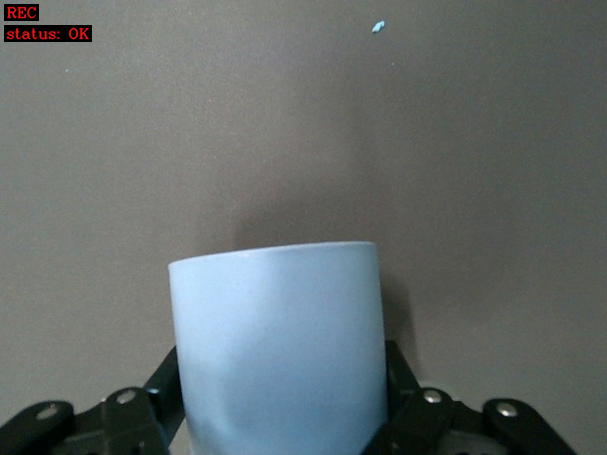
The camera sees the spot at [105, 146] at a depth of 19.0 centimetres.
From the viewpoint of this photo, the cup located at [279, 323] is 9.8 centimetres away.
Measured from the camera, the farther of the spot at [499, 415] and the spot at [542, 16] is the spot at [542, 16].
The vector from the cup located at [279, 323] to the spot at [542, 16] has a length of 20.4 centimetres.
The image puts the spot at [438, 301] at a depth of 17.6 centimetres.
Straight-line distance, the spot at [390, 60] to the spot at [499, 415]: 16.3 centimetres.
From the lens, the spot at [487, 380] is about 17.3 centimetres away.
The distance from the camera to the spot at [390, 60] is 18.7 centimetres.
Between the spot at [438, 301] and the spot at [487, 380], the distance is 4.3 centimetres.
